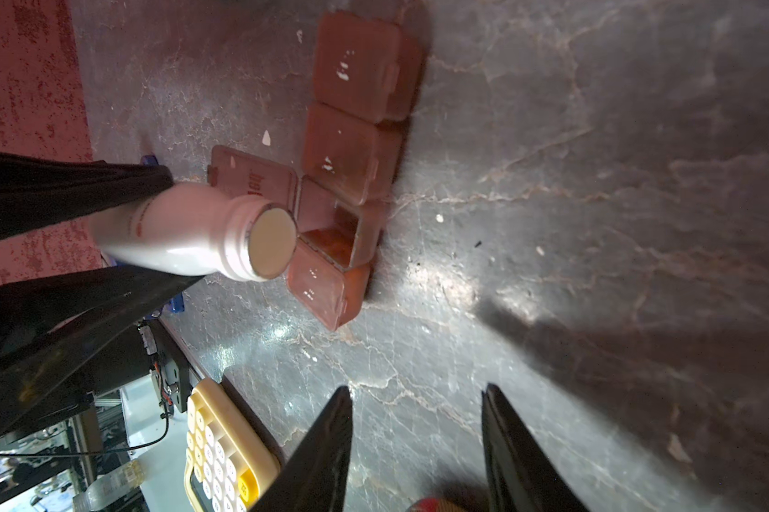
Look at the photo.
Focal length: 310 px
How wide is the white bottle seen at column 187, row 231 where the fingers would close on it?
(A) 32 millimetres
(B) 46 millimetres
(A)
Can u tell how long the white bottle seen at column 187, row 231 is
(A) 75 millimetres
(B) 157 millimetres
(A)
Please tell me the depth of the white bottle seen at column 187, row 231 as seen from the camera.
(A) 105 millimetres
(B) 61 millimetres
(A)
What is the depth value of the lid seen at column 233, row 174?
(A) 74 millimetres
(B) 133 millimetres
(B)
